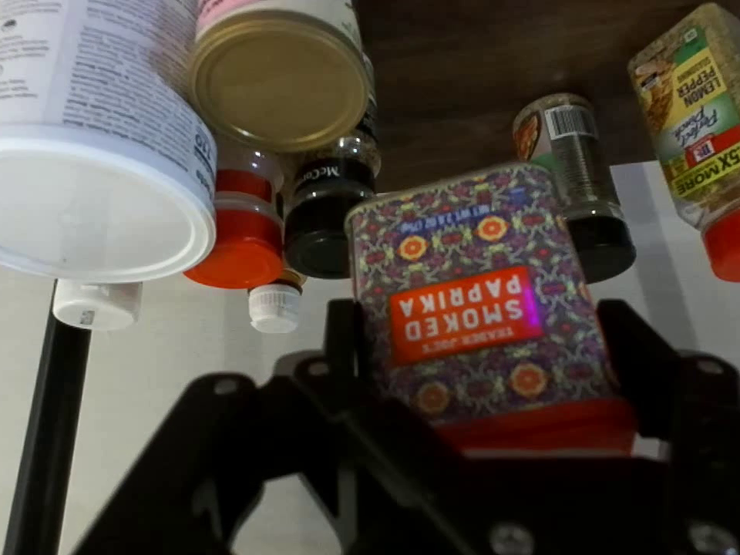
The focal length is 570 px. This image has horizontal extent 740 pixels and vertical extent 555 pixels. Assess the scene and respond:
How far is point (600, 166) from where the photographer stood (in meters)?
0.356

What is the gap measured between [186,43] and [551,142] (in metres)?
0.233

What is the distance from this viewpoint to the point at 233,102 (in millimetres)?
224

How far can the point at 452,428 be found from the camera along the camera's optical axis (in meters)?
0.130

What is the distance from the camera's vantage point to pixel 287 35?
199mm

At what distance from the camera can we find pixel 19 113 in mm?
184

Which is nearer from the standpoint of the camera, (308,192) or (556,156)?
(308,192)

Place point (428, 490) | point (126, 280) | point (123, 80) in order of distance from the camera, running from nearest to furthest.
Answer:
1. point (428, 490)
2. point (123, 80)
3. point (126, 280)

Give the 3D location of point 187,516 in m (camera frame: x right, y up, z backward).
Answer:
(-0.026, -0.034, -0.081)

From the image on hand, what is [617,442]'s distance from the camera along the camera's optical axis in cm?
12.5

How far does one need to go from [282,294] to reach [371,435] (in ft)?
0.772

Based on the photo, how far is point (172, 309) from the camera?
1.949ft

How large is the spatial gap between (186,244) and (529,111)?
0.253 meters

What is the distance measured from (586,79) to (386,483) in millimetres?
349

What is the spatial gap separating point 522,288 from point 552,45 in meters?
0.250

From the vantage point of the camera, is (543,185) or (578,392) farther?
(543,185)

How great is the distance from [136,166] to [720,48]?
0.967ft

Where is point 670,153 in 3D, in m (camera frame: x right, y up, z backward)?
(0.165, 0.068, -0.309)

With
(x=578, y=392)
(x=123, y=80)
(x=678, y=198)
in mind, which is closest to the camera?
(x=578, y=392)

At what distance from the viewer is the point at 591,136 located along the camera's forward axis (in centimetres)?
36.2

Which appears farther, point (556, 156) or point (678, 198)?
point (556, 156)

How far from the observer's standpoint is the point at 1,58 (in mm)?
196

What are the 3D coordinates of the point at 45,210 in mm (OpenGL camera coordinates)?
(-122, 25, -215)
